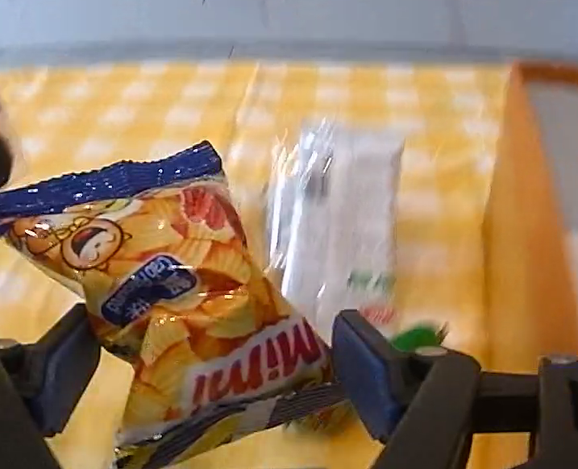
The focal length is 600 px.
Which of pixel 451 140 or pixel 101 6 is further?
pixel 101 6

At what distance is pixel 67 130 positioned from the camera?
49.3cm

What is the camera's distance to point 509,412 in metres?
0.09

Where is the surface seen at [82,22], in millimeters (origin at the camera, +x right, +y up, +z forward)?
(-659, 678, 1796)

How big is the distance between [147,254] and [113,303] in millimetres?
13

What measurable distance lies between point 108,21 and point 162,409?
74.45 inches

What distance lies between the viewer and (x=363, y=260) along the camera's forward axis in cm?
32.3

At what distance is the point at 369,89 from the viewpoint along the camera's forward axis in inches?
21.20

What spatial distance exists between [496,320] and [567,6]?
167.4 cm

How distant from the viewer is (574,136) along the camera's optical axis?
34.6 centimetres

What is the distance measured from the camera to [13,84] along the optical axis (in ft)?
1.90

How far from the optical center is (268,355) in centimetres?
12.4

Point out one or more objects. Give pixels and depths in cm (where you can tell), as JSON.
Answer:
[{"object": "open orange box", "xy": [534, 246]}, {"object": "white packet", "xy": [340, 197], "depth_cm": 33.5}]

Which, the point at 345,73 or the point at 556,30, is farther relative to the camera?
the point at 556,30

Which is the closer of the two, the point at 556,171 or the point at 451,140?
the point at 556,171

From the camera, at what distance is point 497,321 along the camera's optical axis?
287 millimetres

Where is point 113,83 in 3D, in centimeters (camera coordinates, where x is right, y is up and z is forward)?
(-17.1, 14.7, 56.5)

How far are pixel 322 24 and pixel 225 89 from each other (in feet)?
4.27
